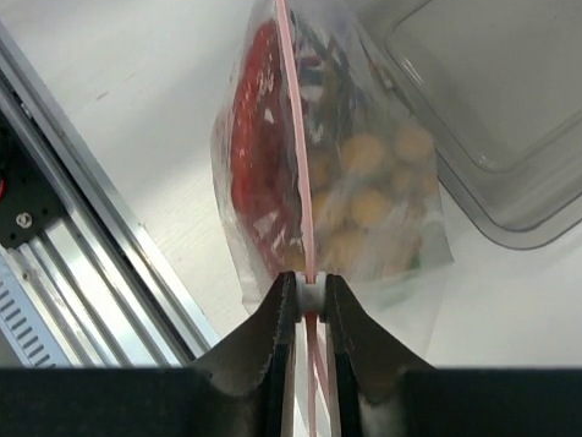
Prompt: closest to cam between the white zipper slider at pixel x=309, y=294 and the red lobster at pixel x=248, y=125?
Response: white zipper slider

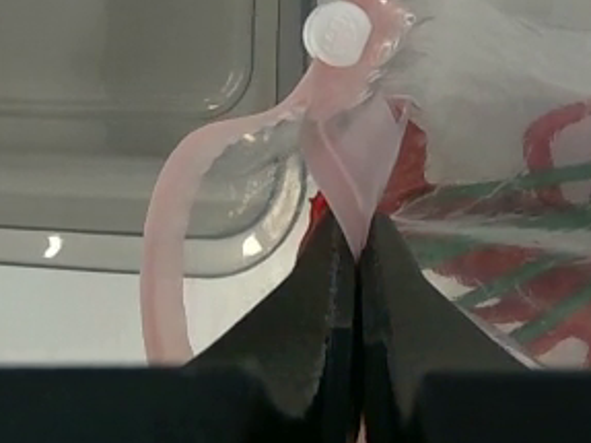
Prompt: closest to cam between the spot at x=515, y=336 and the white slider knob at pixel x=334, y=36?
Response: white slider knob at pixel x=334, y=36

